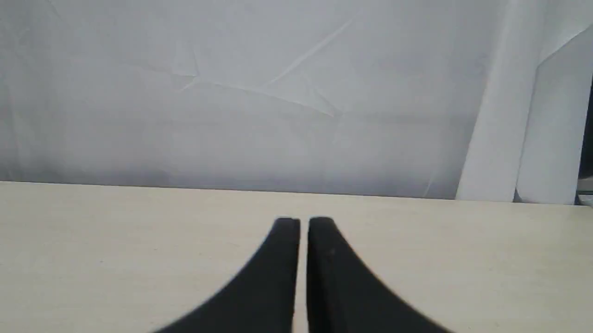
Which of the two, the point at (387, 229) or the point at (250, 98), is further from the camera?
The point at (250, 98).
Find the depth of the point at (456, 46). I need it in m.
0.668 metres.
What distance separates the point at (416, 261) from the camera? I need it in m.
0.530 metres.
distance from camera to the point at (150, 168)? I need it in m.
0.740 metres.
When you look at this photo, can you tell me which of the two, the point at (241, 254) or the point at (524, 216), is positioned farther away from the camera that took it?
The point at (524, 216).
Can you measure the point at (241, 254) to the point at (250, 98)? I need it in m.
0.284 metres.
